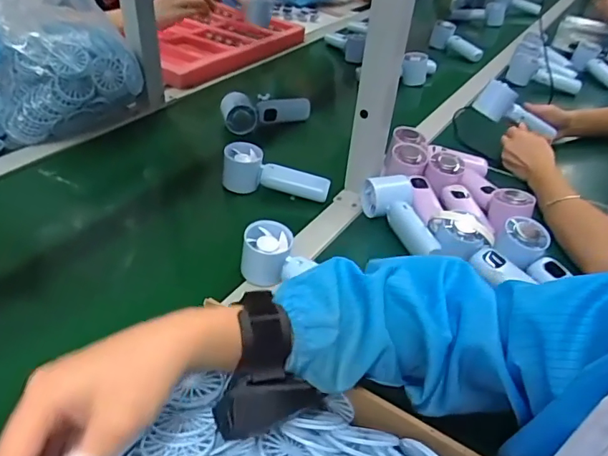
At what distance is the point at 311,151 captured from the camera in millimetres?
1337

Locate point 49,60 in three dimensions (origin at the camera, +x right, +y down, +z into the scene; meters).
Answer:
(-0.363, -0.239, 0.702)

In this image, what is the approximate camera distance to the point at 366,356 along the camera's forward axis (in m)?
0.339

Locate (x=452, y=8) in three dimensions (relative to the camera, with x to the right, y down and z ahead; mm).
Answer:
(475, -701, 1568)

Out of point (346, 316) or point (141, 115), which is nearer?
point (346, 316)

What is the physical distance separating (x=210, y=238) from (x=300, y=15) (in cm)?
82.4

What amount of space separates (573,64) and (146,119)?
3.365ft

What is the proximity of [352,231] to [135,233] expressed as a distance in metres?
0.541

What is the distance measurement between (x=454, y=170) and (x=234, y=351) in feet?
1.550

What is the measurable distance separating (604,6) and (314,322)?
1450mm

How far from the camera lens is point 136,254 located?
1.003 meters

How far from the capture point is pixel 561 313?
11.64 inches

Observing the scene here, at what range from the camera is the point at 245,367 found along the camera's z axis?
0.328 meters

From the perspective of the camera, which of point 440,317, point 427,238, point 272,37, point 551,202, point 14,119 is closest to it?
point 440,317

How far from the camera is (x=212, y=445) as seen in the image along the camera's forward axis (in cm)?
34.0

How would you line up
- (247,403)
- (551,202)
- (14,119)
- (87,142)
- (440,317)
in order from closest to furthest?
(247,403) → (440,317) → (551,202) → (14,119) → (87,142)

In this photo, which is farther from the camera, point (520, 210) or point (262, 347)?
point (520, 210)

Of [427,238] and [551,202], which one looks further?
[551,202]

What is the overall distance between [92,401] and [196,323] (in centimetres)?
7.4

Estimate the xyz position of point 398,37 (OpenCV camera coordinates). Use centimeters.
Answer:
(17.9, -36.0, 92.6)

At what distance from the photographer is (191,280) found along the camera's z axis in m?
1.041

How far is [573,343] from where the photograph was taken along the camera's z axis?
29.1cm

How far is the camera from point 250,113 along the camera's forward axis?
0.846 metres
